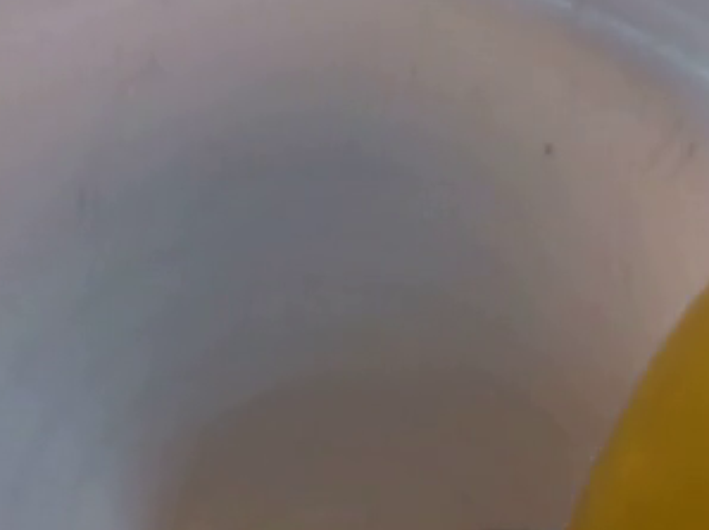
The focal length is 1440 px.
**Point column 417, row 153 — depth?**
About 17cm

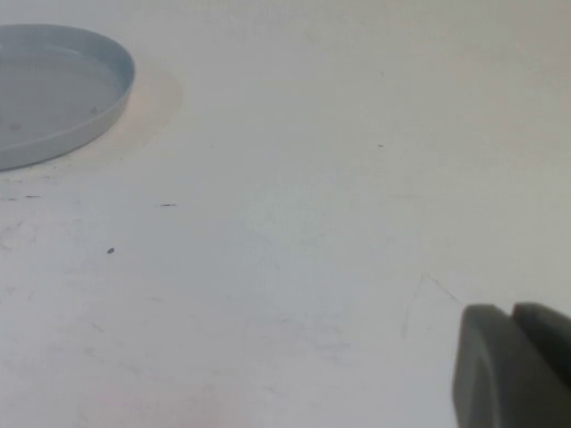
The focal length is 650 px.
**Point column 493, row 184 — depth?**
About 41cm

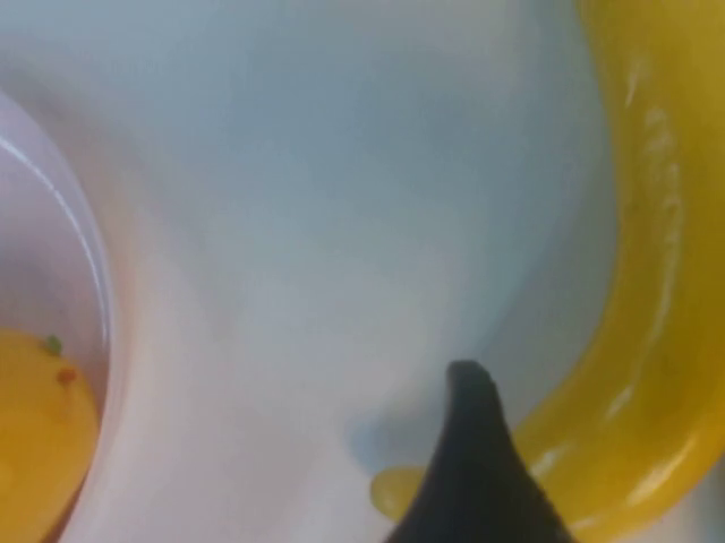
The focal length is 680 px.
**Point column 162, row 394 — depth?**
About 20cm

